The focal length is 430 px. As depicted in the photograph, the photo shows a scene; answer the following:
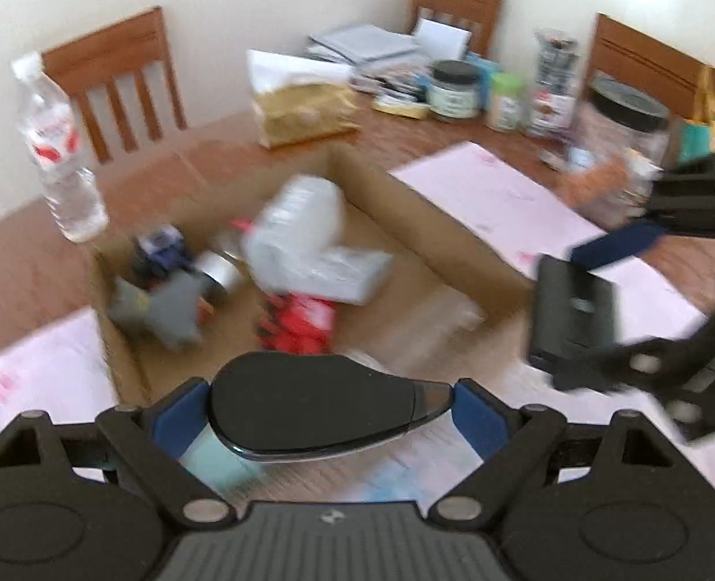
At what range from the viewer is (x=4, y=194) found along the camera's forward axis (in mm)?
903

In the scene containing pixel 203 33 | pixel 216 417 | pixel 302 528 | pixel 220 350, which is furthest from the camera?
pixel 203 33

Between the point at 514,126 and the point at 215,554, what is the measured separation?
0.614 m

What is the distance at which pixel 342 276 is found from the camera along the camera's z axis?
0.288m

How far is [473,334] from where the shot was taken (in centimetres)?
25.0

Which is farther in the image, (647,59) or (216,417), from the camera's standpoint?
(647,59)

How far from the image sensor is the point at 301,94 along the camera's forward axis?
0.510 meters

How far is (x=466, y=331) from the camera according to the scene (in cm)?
25.1

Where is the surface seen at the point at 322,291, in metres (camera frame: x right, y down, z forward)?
(-0.023, 0.001, 0.281)

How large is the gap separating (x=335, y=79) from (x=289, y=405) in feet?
1.506

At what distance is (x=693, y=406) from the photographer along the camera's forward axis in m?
0.105

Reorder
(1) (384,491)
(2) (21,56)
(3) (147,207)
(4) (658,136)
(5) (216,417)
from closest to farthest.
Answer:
(5) (216,417)
(1) (384,491)
(4) (658,136)
(3) (147,207)
(2) (21,56)

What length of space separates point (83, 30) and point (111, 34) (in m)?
0.091

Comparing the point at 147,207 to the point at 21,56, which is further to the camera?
the point at 21,56

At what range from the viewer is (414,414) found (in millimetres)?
137

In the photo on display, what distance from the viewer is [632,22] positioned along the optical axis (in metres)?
0.775

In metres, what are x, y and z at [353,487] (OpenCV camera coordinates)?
(-0.001, 0.122, 0.248)

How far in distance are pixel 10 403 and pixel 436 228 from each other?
15.12 inches

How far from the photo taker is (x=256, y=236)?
296mm

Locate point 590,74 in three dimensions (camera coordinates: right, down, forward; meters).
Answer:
(0.632, -0.569, 0.921)

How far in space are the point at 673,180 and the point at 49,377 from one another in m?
0.456

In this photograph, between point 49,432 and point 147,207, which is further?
point 147,207

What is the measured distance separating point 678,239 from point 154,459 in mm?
541
